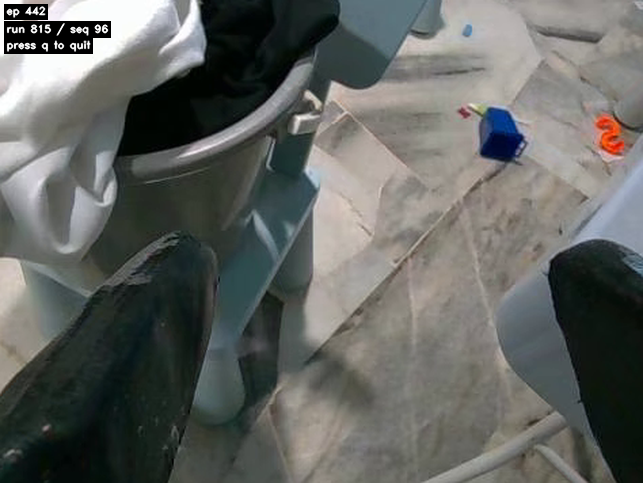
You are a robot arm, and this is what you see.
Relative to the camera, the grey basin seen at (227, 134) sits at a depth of 35 cm.
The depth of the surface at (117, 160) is 33 cm.
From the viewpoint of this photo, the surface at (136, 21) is 30 cm away.
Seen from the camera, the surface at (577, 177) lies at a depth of 121 cm.
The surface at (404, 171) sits 113 cm from the camera.
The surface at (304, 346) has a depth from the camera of 93 cm.
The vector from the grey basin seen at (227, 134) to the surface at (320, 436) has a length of 64 cm.
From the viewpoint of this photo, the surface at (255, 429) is 85 cm away.
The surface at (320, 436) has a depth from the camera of 86 cm.
